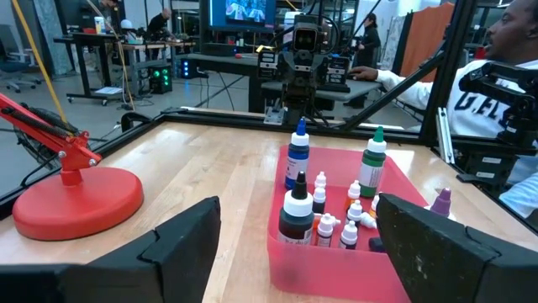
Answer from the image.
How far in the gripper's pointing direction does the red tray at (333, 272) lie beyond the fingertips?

approximately 11 centimetres

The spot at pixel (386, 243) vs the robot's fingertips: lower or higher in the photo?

lower

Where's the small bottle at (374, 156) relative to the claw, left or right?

right

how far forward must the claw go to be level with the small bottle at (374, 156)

approximately 30 centimetres

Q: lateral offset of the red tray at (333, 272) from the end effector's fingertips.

5 centimetres to the right

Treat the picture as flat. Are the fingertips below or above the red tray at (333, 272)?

above

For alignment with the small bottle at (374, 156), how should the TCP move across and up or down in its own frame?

15 centimetres to the right, then 9 centimetres down

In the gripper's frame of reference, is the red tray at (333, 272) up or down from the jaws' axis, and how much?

14 centimetres down

